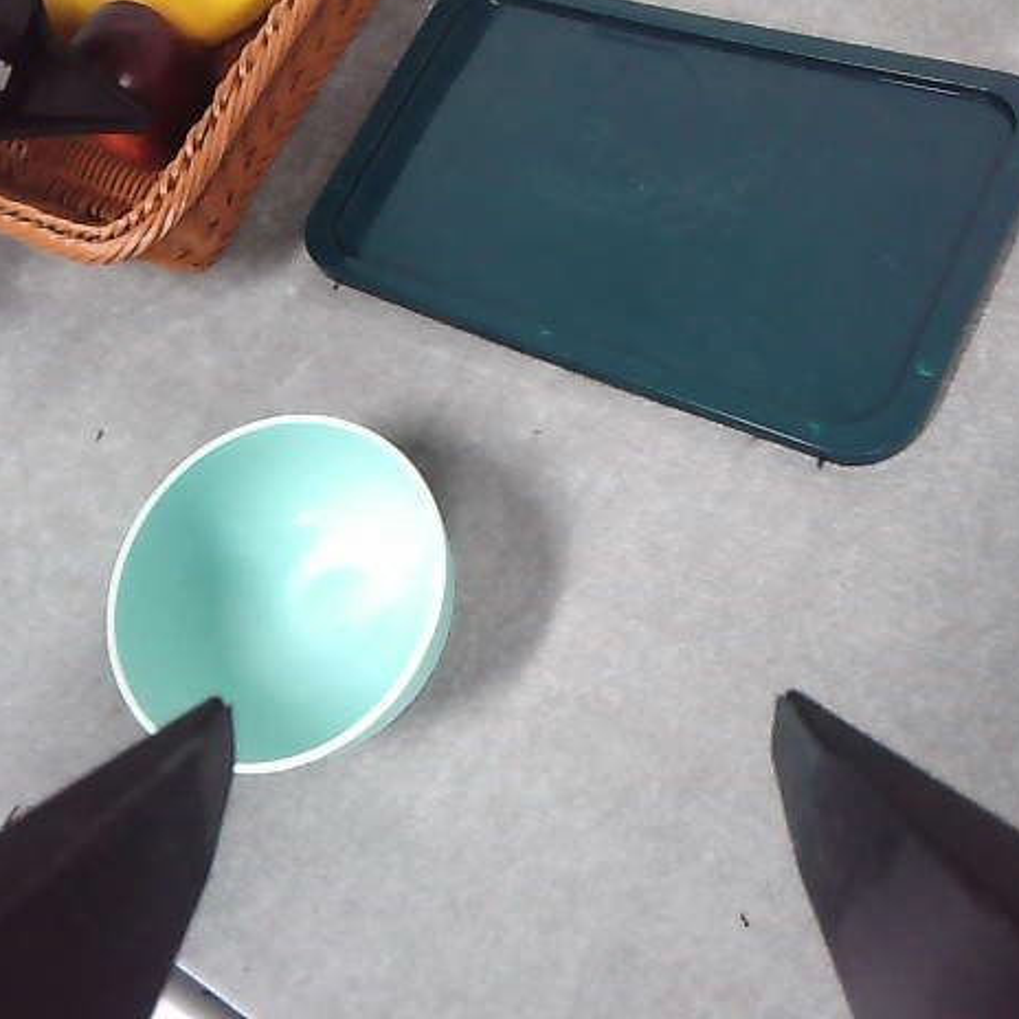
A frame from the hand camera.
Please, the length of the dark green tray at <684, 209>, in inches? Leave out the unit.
10.6
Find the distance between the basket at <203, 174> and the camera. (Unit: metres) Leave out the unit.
0.389
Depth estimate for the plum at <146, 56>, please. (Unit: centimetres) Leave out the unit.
42.9
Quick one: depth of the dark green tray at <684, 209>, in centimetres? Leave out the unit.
38.8
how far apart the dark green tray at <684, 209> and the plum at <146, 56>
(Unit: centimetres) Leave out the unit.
24.1
